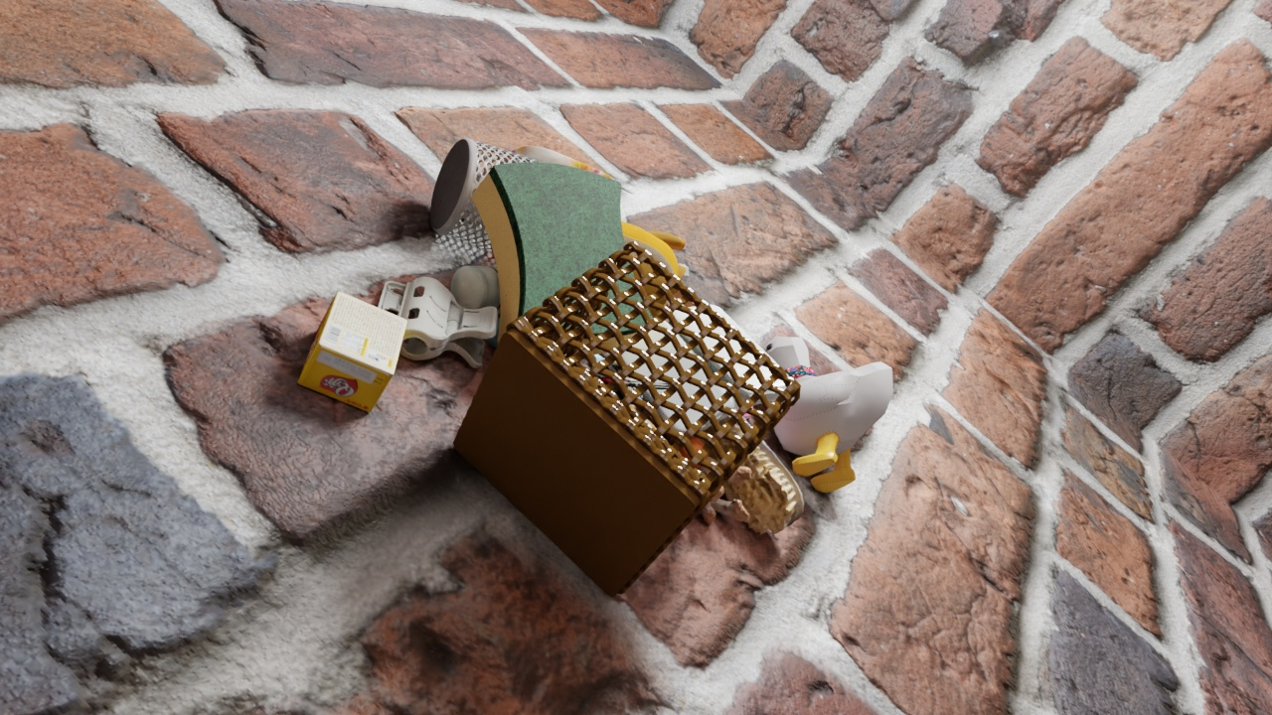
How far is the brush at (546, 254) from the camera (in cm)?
120.3
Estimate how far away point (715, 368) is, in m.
1.197
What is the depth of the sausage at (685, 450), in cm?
120.5
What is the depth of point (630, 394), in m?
1.218
